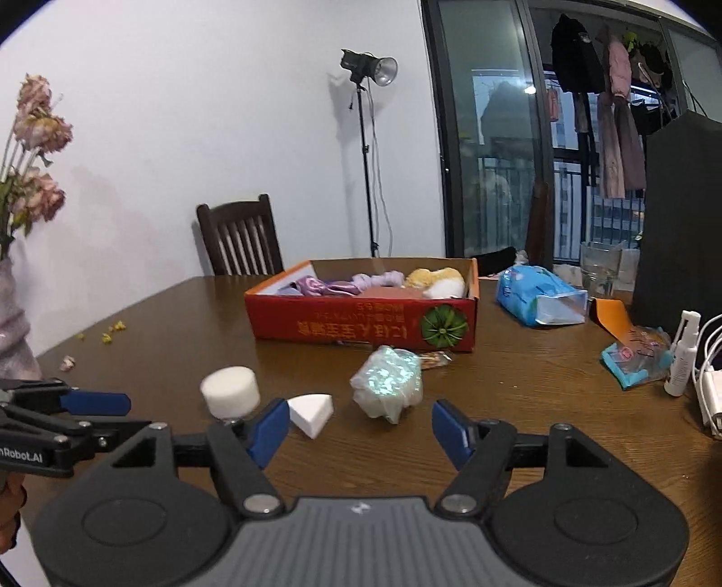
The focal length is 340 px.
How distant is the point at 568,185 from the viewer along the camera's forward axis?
2.810m

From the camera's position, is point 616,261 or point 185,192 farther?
point 185,192

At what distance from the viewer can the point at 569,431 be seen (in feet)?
0.255

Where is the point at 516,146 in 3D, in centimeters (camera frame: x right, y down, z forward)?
(91.4, -107.0, 163.7)

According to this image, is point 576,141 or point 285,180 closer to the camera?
point 285,180

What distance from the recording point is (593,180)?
248.8cm

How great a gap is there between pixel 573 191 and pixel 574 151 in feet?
1.503

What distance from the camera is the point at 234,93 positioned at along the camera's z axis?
1020 millimetres

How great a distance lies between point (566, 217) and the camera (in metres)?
2.952

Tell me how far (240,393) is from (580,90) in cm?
284.3

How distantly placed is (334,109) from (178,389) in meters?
1.969

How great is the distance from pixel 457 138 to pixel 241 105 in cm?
123.4

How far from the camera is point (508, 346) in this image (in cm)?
40.4

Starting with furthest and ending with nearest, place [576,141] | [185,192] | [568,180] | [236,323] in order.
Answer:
[568,180]
[576,141]
[185,192]
[236,323]

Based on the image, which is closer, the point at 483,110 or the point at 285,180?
the point at 285,180

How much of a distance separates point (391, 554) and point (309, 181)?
1.789 m

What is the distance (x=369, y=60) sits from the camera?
4.452 feet

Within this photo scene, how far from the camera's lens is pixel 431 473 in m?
0.235

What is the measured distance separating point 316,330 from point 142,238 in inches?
28.71

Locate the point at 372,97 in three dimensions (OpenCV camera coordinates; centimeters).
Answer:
(6.0, -134.8, 164.7)

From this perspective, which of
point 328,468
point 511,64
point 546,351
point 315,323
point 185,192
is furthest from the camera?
point 511,64

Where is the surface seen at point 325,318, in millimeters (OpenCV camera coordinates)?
(-48, -10, 441)

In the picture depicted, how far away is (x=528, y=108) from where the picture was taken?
4.906 feet
